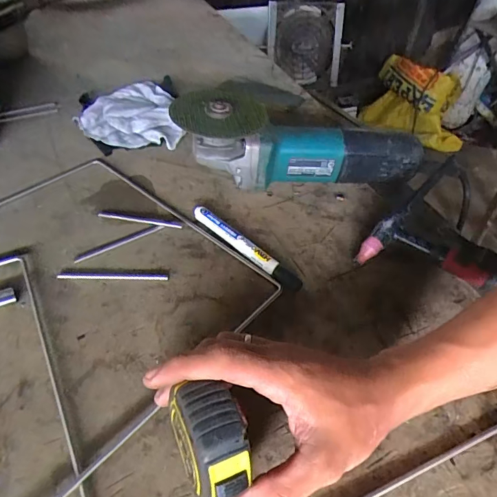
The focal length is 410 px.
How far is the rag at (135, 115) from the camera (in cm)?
57.4
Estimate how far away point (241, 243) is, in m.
0.40
